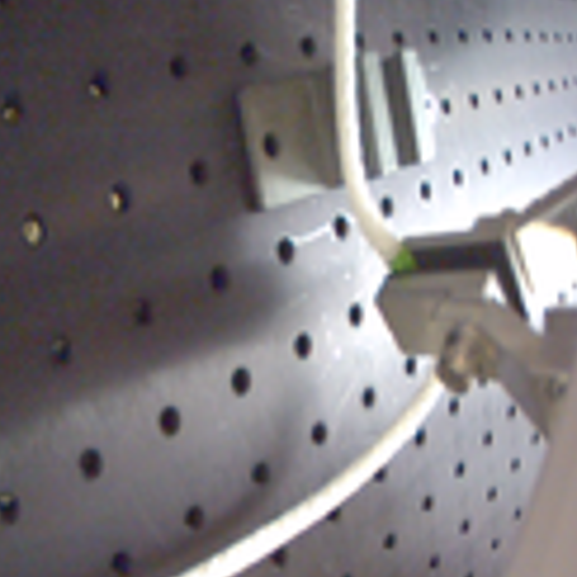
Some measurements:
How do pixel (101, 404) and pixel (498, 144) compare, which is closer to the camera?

pixel (101, 404)

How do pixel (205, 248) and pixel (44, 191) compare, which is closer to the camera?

pixel (44, 191)

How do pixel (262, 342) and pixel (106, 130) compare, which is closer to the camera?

pixel (106, 130)

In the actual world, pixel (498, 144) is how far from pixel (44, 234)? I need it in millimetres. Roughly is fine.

approx. 204 mm

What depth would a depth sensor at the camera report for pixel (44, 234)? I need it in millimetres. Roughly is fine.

approx. 122 mm

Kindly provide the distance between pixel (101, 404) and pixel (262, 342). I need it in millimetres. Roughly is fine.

approx. 52 mm

